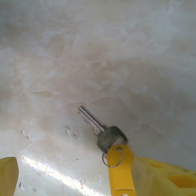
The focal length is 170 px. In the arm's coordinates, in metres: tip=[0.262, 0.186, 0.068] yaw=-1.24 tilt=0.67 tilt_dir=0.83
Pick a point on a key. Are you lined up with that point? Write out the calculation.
Key: at (101, 128)
Going straight down, the gripper lands at: (98, 149)
Error right in the image ≈ 0.003 m
Error up in the image ≈ 0.019 m
Image right, in the arm's axes = (cos(yaw), sin(yaw)) = (cos(-1.24), sin(-1.24)) = (0.325, -0.946)
Image up, in the arm's axes = (-sin(yaw), cos(yaw)) = (0.946, 0.325)
Move = error right · image right + error up · image up = 0.003 · (0.325, -0.946) + 0.019 · (0.946, 0.325) = (0.019, 0.003) m
Target = tip + move = (0.262, 0.186) + (0.019, 0.003) = (0.281, 0.189) m
Length of the move = √(0.019² + 0.003²) = 0.019 m
Lined up (within 0.02 m)? 0.019 < 0.02, so yes
